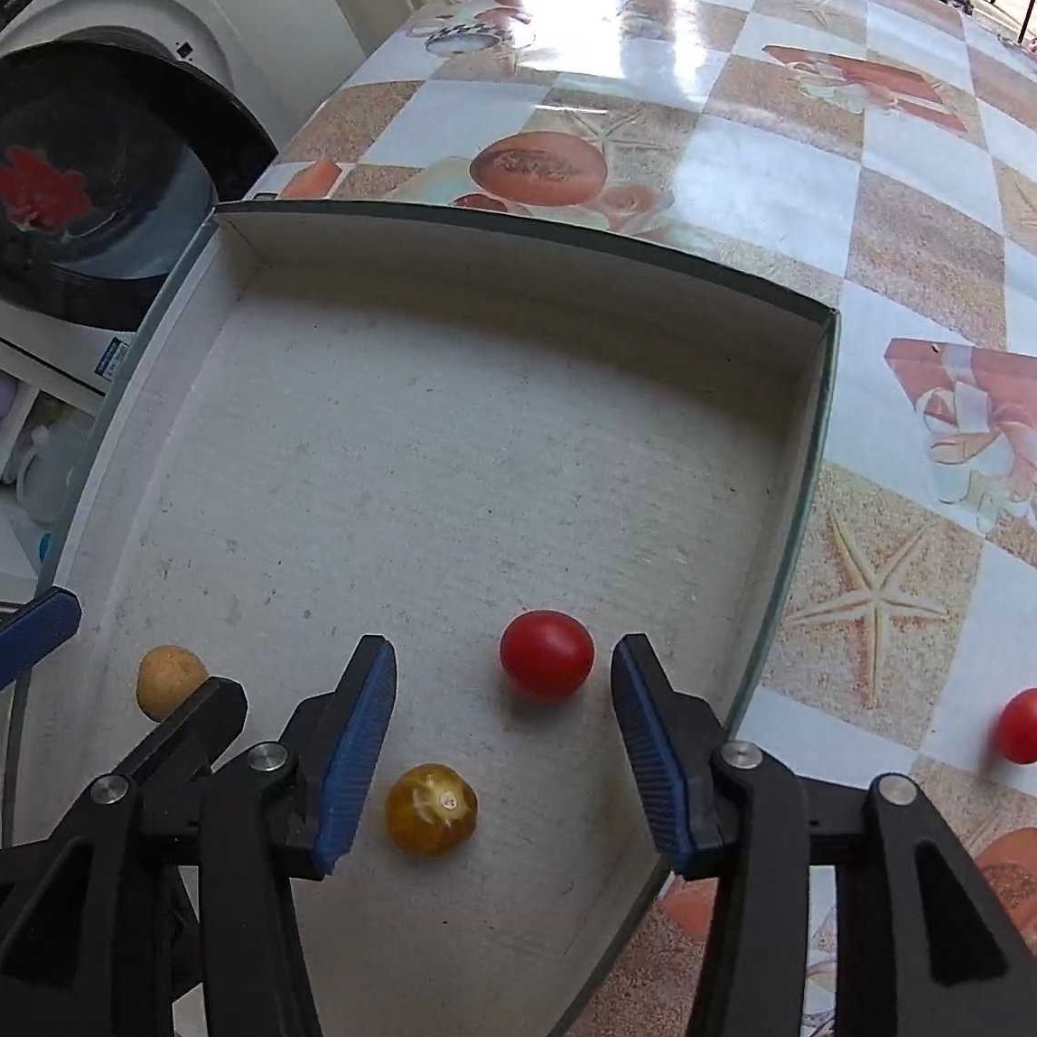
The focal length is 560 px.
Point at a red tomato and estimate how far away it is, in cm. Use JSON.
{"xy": [547, 649], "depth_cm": 11.9}
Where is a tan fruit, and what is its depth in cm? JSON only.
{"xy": [171, 669], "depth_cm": 13.8}
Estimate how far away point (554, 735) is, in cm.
13.1
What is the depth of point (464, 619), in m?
0.14
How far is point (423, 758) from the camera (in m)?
0.14
